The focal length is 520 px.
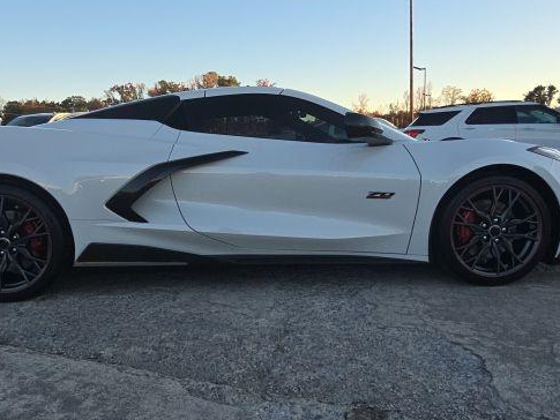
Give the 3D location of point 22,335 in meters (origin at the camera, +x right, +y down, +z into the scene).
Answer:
(-1.35, 0.66, 2.65)

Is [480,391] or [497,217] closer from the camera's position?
[480,391]

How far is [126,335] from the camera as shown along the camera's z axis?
264cm

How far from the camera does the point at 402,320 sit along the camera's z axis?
2833 mm

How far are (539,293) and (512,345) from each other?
36.4 inches

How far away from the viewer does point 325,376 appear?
2219 mm

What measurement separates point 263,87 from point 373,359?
6.34ft

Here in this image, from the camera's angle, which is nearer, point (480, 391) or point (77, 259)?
point (480, 391)

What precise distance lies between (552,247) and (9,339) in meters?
3.25

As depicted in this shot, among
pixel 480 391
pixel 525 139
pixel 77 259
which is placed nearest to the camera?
pixel 480 391

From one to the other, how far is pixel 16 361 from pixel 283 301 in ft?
4.82

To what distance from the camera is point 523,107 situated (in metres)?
10.8

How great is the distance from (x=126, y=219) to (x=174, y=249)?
1.15ft

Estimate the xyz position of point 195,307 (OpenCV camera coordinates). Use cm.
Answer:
(-49, 57, 302)

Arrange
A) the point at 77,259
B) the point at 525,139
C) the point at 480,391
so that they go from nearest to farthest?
the point at 480,391 < the point at 77,259 < the point at 525,139

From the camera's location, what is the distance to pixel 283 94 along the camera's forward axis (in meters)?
3.42

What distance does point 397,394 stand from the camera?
209cm

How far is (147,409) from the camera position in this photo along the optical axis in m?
1.96

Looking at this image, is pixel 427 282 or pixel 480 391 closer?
pixel 480 391

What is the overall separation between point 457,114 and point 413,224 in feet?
26.8

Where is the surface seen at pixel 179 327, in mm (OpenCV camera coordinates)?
(-533, 620, 2732)

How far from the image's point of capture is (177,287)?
340cm

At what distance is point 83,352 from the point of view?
2446 mm
